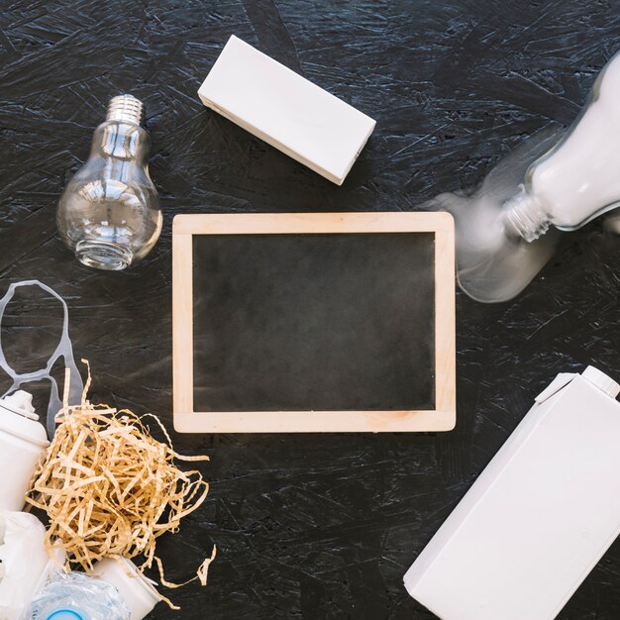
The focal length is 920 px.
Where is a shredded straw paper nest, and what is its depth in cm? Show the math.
Position in the image: (112, 486)
Edge pixels: (54, 435), (205, 571)
Apparent span = √((205 - 54)² + (571 - 435)²) = 203 px
Actual span ≈ 15.5 cm
Distance = focal length · actual span / apparent span = 920 · 15.5 / 203 = 70.2 cm
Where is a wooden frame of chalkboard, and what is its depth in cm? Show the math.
Position in the image: (311, 416)
Edge pixels: (172, 321), (454, 325)
Apparent span = √((454 - 172)² + (325 - 321)²) = 282 px
Actual span ≈ 21.9 cm
Distance = focal length · actual span / apparent span = 920 · 21.9 / 282 = 71.4 cm
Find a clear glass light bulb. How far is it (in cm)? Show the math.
Position in the image: (112, 194)
Edge pixels: (102, 267), (128, 95)
Apparent span = √((128 - 102)² + (267 - 95)²) = 174 px
Actual span ≈ 13.1 cm
Distance = focal length · actual span / apparent span = 920 · 13.1 / 174 = 69.3 cm
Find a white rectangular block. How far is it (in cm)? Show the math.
Position in the image: (285, 109)
Edge pixels: (214, 65), (359, 153)
Apparent span = √((359 - 214)² + (153 - 65)²) = 170 px
Actual span ≈ 12.7 cm
Distance = focal length · actual span / apparent span = 920 · 12.7 / 170 = 68.7 cm
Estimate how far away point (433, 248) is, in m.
0.713
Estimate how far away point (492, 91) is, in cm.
72.4
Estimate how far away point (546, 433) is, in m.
0.668
